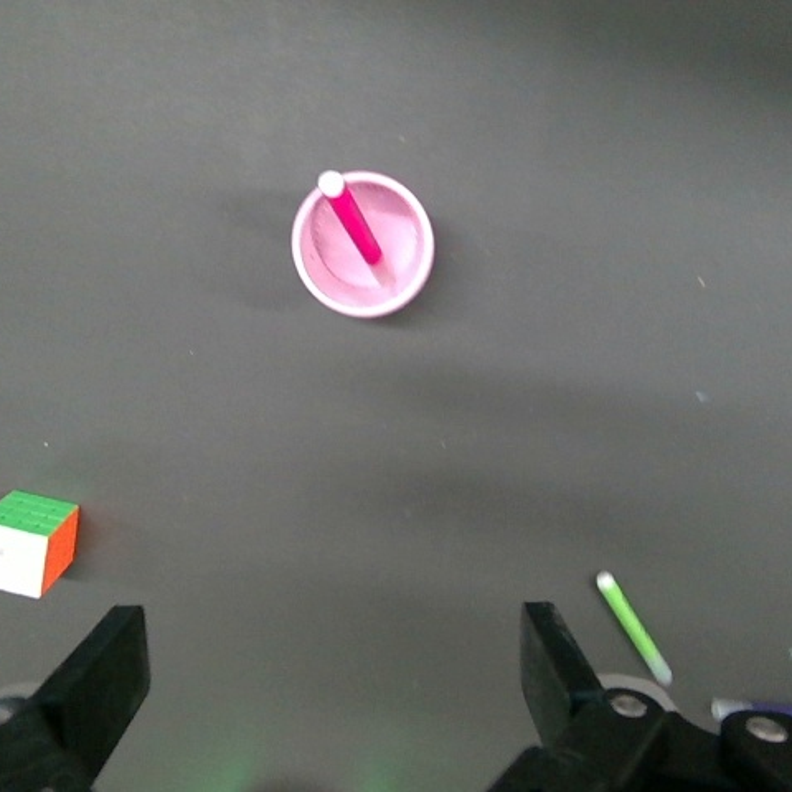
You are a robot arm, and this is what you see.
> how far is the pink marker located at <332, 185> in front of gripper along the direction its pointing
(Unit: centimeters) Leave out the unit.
23.2
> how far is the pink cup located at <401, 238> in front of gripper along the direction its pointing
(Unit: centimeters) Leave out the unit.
34.8
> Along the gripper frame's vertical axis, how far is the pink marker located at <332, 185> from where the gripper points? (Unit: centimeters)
up by 17.2
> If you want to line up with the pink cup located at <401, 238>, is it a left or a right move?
right
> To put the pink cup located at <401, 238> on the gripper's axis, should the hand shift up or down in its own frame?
up
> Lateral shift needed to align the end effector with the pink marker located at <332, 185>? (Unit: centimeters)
left by 1.6
